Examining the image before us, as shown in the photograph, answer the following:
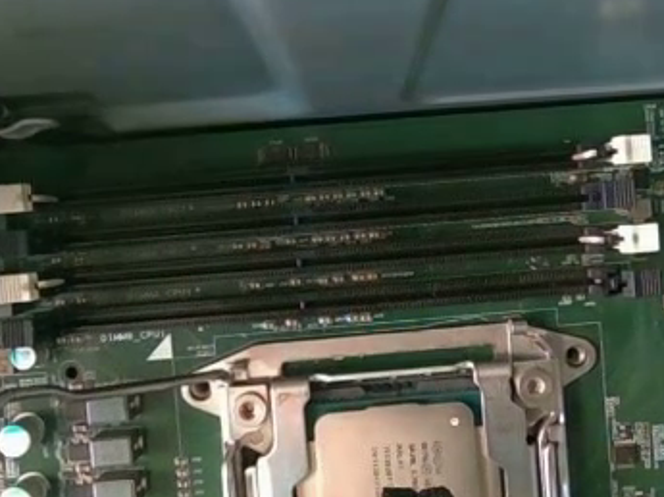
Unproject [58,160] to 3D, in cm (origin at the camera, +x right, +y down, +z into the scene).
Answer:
(-7.0, -2.3, 19.9)

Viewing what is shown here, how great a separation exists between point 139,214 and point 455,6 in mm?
116

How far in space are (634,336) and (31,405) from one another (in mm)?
157

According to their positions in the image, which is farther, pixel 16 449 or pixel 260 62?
pixel 16 449

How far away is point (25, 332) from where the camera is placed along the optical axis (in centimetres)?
18.2

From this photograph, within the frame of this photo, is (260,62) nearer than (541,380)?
Yes

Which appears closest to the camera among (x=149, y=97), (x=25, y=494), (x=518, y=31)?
(x=518, y=31)

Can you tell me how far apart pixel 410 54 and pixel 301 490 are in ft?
0.371

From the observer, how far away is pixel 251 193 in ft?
0.642

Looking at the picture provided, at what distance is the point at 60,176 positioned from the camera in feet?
0.653

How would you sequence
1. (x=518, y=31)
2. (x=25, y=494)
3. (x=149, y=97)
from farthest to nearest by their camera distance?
1. (x=25, y=494)
2. (x=149, y=97)
3. (x=518, y=31)

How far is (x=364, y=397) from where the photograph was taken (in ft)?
0.632

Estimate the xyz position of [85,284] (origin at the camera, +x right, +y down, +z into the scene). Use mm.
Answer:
(-62, 9, 197)

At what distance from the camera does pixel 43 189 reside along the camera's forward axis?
0.654 feet

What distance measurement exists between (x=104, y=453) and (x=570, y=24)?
14.9 centimetres

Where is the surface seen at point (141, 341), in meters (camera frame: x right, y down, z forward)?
(-0.049, 0.024, 0.200)

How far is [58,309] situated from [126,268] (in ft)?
0.063

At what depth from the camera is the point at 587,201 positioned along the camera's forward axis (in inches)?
7.40

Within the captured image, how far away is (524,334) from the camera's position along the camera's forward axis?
0.190m

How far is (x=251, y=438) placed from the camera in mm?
195

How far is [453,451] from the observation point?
7.44 inches

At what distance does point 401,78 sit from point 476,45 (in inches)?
1.06

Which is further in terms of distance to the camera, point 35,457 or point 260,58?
point 35,457
